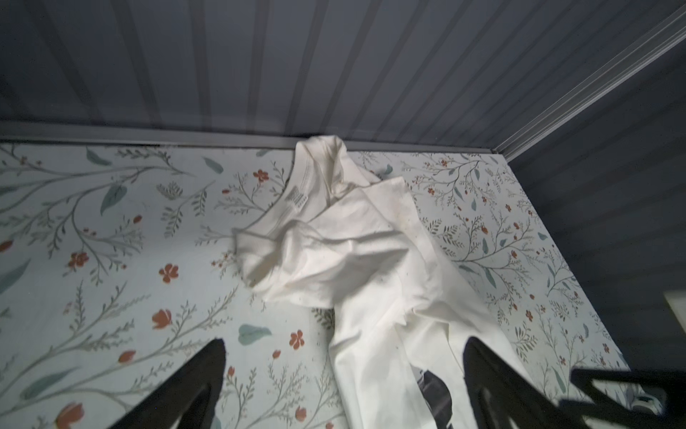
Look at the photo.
Assess if pixel (x=320, y=392) is at a larger distance from the camera than pixel (x=543, y=105).
No.
depth from camera for pixel (x=121, y=234)
Tell me briefly.
23.4 cm from the camera.
Give me the range from the camera to pixel (x=587, y=86). Tell me briefly.
49.6 cm.
Of pixel (x=267, y=167) and pixel (x=482, y=359), which sits deeper in the scene? Tell me briefly.
Pixel (x=267, y=167), by depth.
How far is pixel (x=205, y=104) from me, looking through this camera? Tell me briefly.
Looks like 30.6 cm.
